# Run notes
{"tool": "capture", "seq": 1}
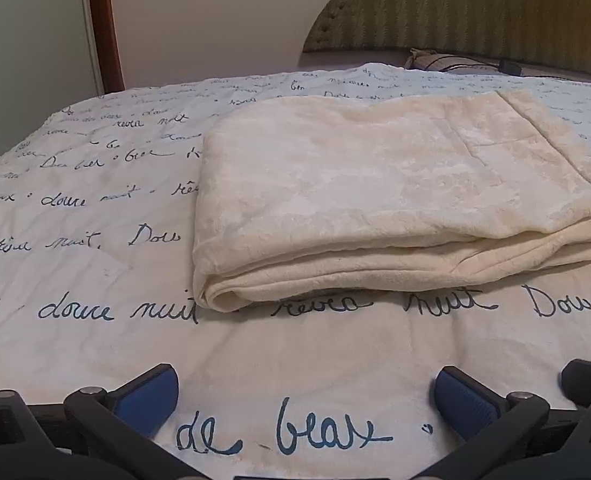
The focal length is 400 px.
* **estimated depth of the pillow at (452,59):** 1.171 metres
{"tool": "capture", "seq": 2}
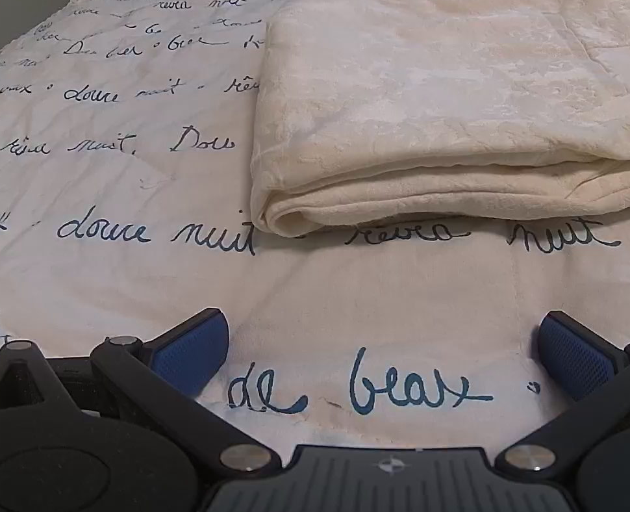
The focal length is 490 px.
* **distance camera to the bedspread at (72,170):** 0.239 metres
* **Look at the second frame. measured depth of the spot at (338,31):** 0.241 metres
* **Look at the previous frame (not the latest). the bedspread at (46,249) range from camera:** 0.246 metres
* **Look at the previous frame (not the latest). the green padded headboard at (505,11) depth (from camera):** 1.184 metres
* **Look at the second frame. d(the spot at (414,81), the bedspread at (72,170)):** 0.185 metres
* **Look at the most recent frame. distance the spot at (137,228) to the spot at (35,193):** 0.083 metres
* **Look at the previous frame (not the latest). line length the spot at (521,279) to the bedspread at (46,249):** 0.300 metres
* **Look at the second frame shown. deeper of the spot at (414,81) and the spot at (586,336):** the spot at (414,81)
